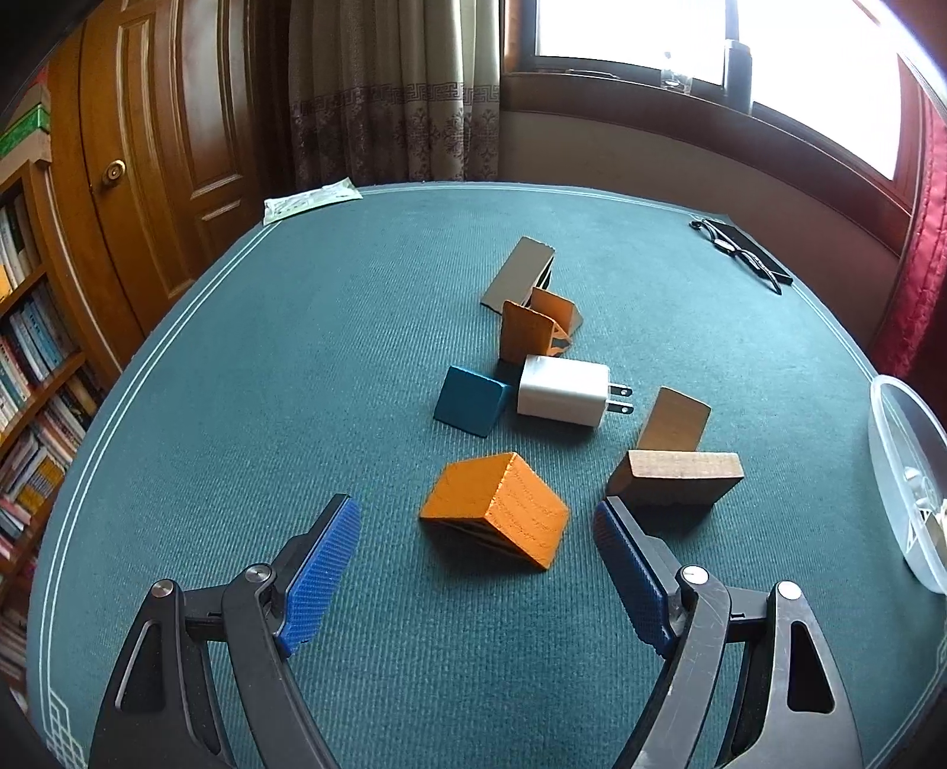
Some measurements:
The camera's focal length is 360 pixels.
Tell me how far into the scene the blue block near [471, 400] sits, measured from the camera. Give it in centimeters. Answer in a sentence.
In this image, the depth of the blue block near [471, 400] is roughly 17.3 cm.
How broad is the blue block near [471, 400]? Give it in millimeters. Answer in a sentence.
In reality, the blue block near [471, 400] is 31 mm wide.
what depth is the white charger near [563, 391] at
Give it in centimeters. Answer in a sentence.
The white charger near [563, 391] is at a depth of 16.5 cm.
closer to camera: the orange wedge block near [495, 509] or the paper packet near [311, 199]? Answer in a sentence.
Of the orange wedge block near [495, 509] and the paper packet near [311, 199], nearest the camera position is the orange wedge block.
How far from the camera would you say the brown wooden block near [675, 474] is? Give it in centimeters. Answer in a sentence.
The distance between the lens and the brown wooden block near [675, 474] is 12.7 cm.
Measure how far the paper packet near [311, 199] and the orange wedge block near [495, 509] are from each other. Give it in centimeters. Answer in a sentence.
The distance from the paper packet near [311, 199] to the orange wedge block near [495, 509] is 51.8 cm.
